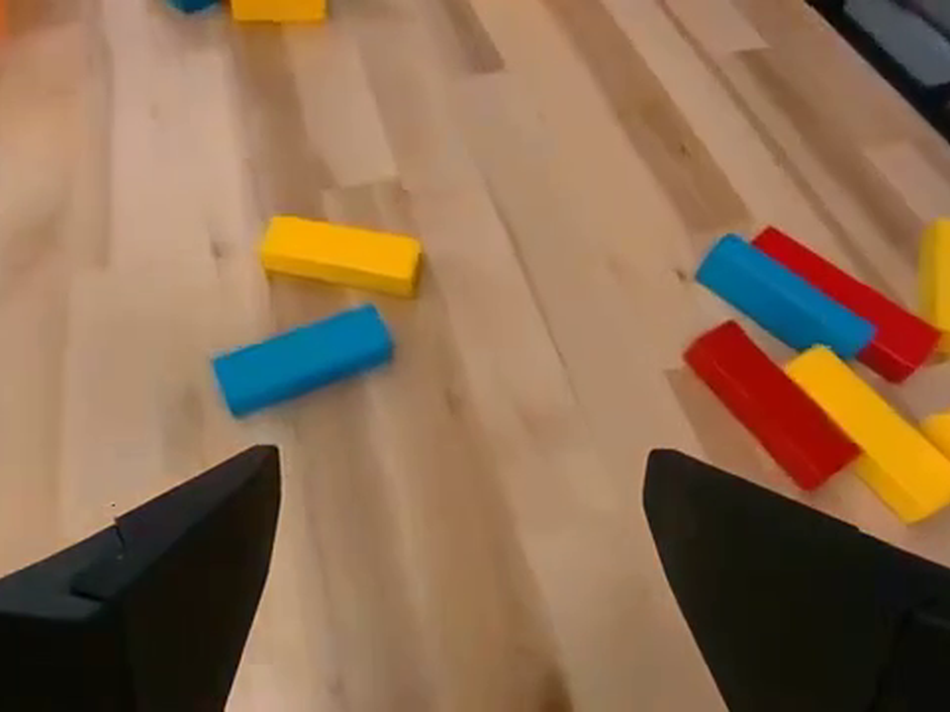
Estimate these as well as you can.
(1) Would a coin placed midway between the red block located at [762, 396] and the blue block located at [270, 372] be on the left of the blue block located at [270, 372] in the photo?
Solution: No
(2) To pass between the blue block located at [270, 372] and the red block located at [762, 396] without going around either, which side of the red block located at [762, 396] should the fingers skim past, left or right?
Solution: Left
